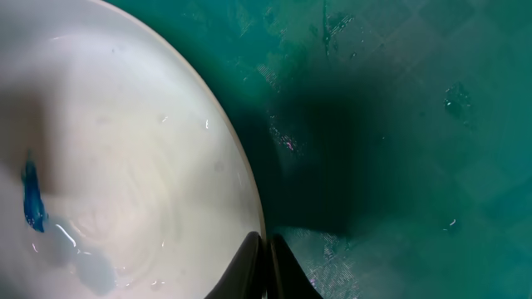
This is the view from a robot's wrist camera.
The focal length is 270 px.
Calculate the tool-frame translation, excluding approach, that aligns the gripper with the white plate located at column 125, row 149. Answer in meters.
Left 0.062 m, then up 0.021 m

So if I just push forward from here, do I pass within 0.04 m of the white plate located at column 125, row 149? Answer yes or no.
No

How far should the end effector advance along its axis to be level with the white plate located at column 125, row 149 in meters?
About 0.037 m

